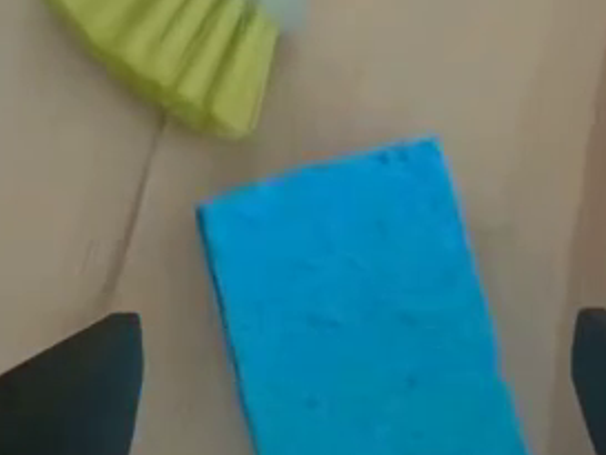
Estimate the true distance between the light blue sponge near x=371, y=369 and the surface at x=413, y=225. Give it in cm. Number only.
3.6
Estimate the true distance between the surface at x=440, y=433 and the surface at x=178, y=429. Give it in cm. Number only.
6.3
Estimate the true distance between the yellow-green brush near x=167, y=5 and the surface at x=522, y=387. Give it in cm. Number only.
13.0
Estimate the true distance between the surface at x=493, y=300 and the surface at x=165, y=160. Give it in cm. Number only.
9.3
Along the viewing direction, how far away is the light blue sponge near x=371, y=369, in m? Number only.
0.170
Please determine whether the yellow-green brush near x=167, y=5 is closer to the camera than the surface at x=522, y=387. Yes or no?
yes
